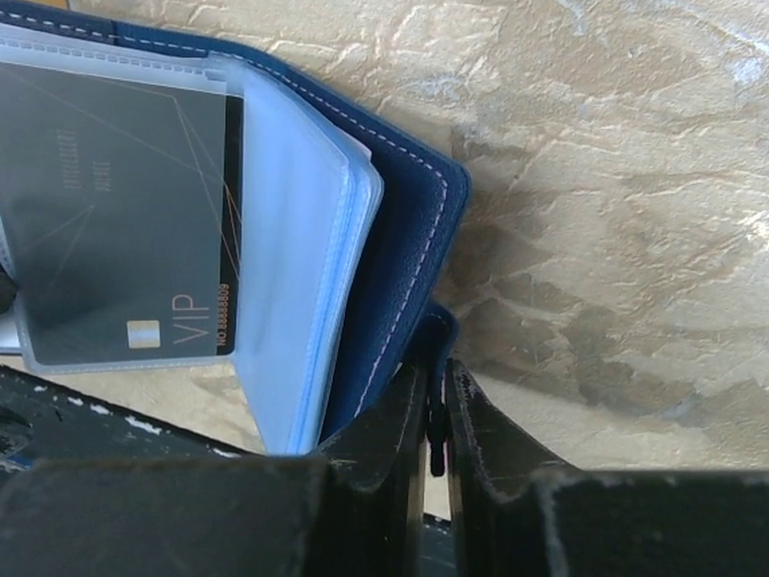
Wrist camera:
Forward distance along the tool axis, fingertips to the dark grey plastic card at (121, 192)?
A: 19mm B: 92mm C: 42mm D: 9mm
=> A
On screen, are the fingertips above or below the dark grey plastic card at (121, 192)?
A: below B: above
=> A
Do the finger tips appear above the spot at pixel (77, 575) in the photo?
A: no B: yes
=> B
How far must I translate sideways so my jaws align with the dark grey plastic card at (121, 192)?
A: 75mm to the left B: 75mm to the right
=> A
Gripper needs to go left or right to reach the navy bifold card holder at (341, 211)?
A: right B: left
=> B
